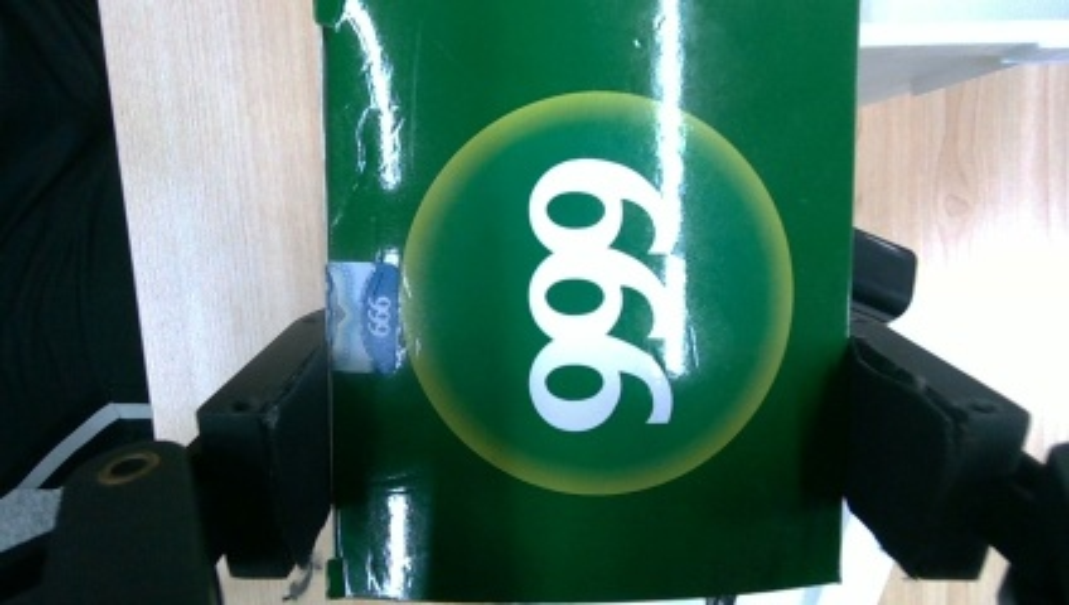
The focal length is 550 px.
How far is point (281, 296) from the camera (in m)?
0.250
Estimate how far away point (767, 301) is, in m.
0.067
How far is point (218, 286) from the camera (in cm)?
24.6
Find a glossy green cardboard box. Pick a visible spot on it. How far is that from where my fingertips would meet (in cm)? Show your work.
Where the fingertips would meet: at (576, 334), depth ≈ 11.2 cm
Glossy green cardboard box: at (591, 149), depth ≈ 6.3 cm
Ahead = object depth - fingertip depth = 6.3 - 11.2 = -4.9 cm
Right of the fingertips ≈ -0.2 cm
Down from the fingertips ≈ -2.4 cm
Total distance = √(ahead² + right² + down²) = √((-4.9)² + (-0.2)² + (-2.4)²) = 5.5 cm
